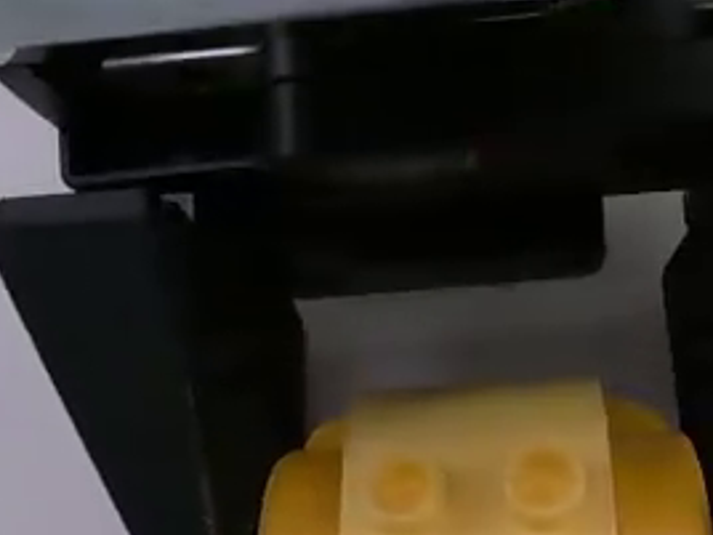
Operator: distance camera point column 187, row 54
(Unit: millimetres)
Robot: 114 millimetres.
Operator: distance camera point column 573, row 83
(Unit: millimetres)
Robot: 105 millimetres.
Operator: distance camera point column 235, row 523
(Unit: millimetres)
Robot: 120 millimetres.
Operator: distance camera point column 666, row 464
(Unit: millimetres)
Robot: 118 millimetres.
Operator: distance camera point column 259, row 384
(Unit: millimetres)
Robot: 140 millimetres.
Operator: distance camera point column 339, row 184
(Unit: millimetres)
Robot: 123 millimetres.
